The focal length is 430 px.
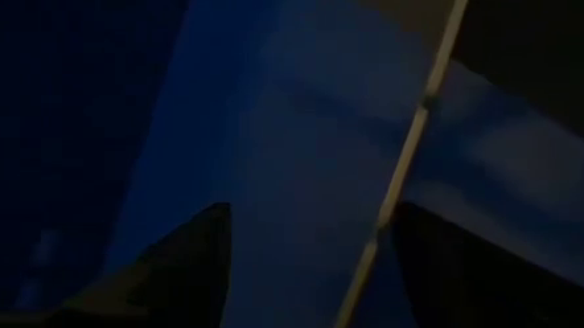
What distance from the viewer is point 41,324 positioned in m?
0.034

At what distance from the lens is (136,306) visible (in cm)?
5.7

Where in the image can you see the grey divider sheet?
(406, 156)

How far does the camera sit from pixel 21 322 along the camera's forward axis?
1.35 inches

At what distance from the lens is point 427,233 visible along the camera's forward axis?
0.290 feet

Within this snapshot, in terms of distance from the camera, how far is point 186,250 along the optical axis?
7.6cm

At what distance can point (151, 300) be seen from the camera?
6.0cm
